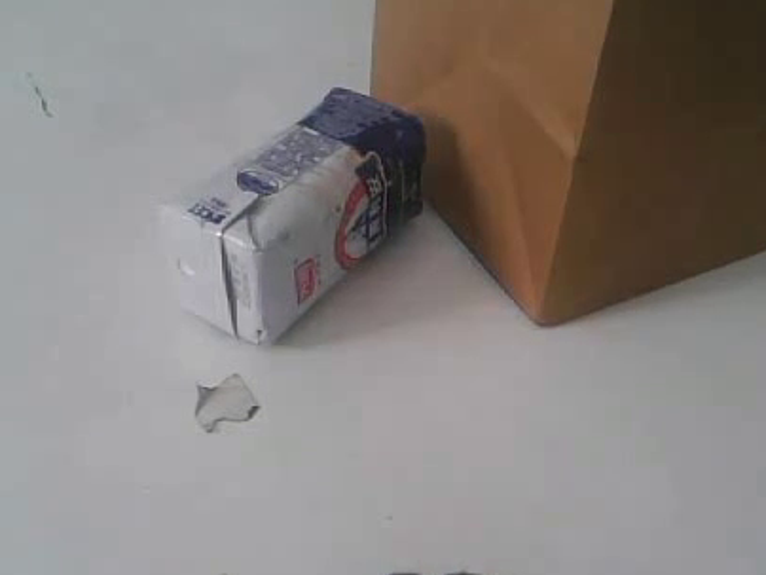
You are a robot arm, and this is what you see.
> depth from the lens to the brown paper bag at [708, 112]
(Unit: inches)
Estimated at 12.0 in.
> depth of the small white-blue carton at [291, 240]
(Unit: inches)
Estimated at 12.1 in.
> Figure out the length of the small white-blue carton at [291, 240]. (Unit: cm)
10.9 cm end to end.
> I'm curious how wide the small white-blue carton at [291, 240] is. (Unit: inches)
Looks like 2.1 in.
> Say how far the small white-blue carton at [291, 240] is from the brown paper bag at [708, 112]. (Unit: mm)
Somewhere around 142 mm.
